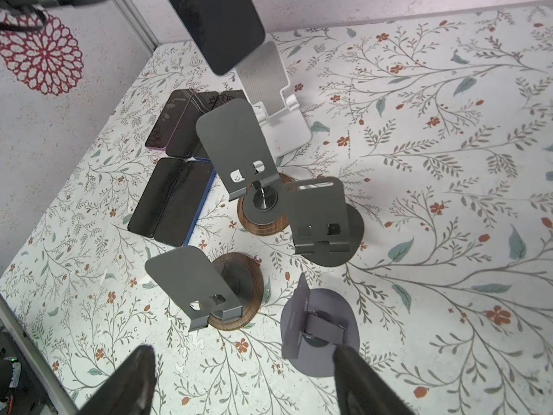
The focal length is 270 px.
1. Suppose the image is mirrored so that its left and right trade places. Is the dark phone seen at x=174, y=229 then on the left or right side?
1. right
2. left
1
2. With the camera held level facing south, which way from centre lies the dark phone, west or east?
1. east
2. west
1
